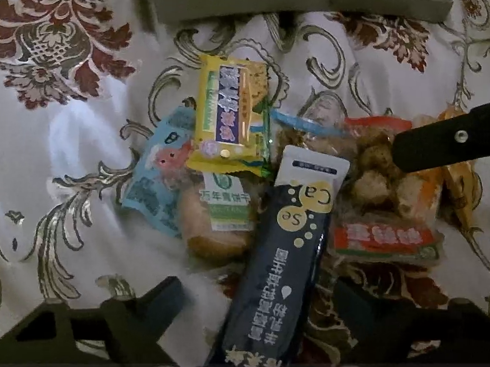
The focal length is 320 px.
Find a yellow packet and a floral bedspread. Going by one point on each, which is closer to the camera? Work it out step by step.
Yellow packet: at (232, 117), depth ≈ 21.5 cm
Floral bedspread: at (44, 83), depth ≈ 18.9 cm
Comparison: 18.9 < 21.5
Closer: floral bedspread
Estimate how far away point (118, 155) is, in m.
0.209
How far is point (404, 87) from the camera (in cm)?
27.7
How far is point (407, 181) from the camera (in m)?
0.207
